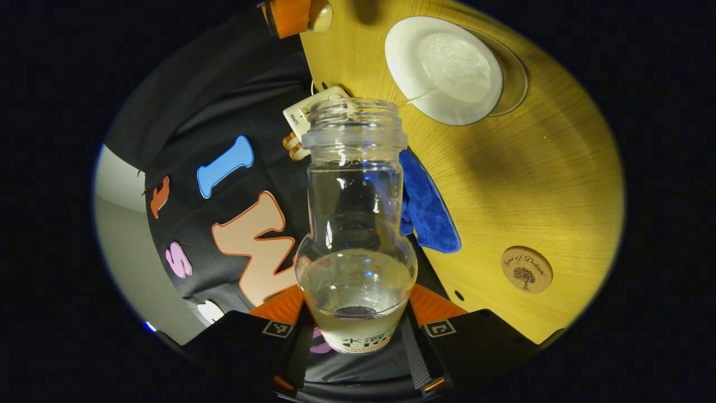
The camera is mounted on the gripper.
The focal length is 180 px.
Give me the depth of the spot at (343, 280). Reply in plain English.
Answer:
The camera sees the spot at (343, 280) at a depth of 79 mm.
Farther one, the spot at (349, 176) or the spot at (239, 151)? Reply in plain English.
Answer:
Between the spot at (349, 176) and the spot at (239, 151), the greater distance from the camera belongs to the spot at (239, 151).
Does the spot at (324, 169) sit beyond the 180 mm mark from the camera?
Answer:
no
what's the real distance the spot at (315, 270) to the spot at (327, 115)
Reply in plain English.
Answer:
The distance separating the spot at (315, 270) and the spot at (327, 115) is roughly 83 mm.
Determine the distance from the spot at (349, 176) to the spot at (343, 280). Reply in plain English.
Answer:
The distance separating the spot at (349, 176) and the spot at (343, 280) is roughly 55 mm.
What's the camera depth reading for the spot at (315, 270)? Reply in plain English.
Answer:
The estimated depth of the spot at (315, 270) from the camera is 82 mm.
Please tell me the depth of the spot at (326, 270) as seen from the camera. Reply in plain English.
Answer:
The spot at (326, 270) lies at roughly 81 mm from the camera.
